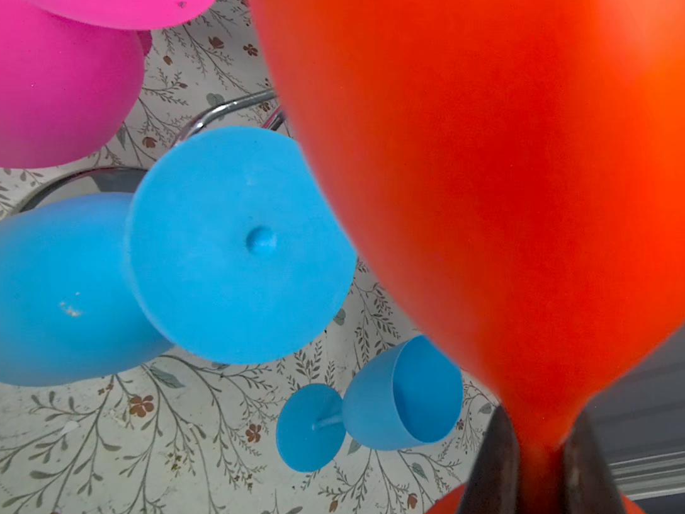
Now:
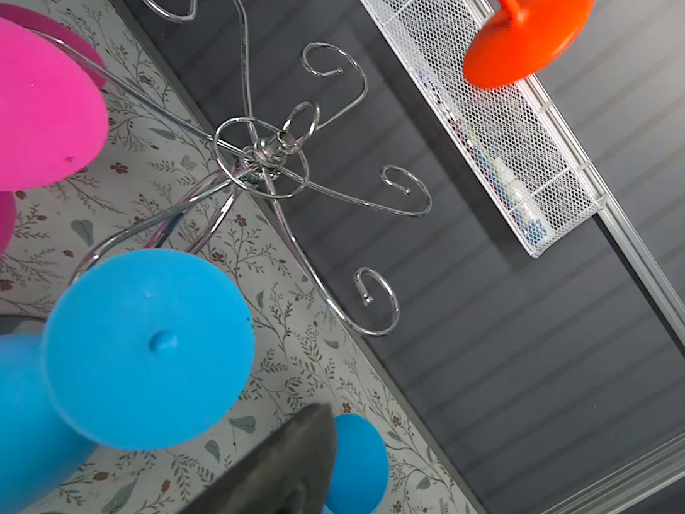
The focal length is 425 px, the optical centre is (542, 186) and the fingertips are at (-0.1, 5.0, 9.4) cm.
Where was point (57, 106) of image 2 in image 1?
out of view
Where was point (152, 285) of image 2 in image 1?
[256, 170]
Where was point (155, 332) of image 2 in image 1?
[254, 227]
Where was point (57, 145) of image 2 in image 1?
out of view
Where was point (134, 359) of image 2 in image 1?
[229, 253]
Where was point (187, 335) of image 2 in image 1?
[287, 239]
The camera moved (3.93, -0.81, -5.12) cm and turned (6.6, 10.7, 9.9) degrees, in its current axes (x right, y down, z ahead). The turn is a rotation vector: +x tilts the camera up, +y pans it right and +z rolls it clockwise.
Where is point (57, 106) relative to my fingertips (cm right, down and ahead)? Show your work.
Same point in image 1: out of view, so can't triangulate
Depth ≈ 18.5 cm
Right of the camera ≈ -21.2 cm
Down from the camera ≈ -3.3 cm
From the fingertips = (right, down, depth) - fingertips = (-21.2, -3.3, 18.5) - (-0.1, 5.0, 9.4) = (-21.1, -8.3, 9.1) cm
Would closing now pinch that exact spot? no
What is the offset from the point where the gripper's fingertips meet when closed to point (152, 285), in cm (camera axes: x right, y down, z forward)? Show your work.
Same point in image 1: (256, 170)
Lens distortion: small
With the camera's turn undone = (256, 170) rotated by (-6.6, -10.7, -9.9) degrees = (125, 286)
Shift in x = 125 - 152 = -27 px
Pixels from centre = 125 - 542 = -417 px
Depth = (focal length * move right - pixels from centre * move ahead) / shift = (425 * 3.93 - (-417) * (-5.12)) / (-27) = (1670.25 - 2135.04) / (-27) = -464.79 / (-27) = 17.2 cm
Right of the camera ≈ -15.8 cm
Down from the camera ≈ 3.8 cm
From the fingertips = (right, down, depth) - fingertips = (-15.8, 3.8, 17.2) - (-0.1, 5.0, 9.4) = (-15.7, -1.2, 7.8) cm
Would closing now pinch that exact spot? no
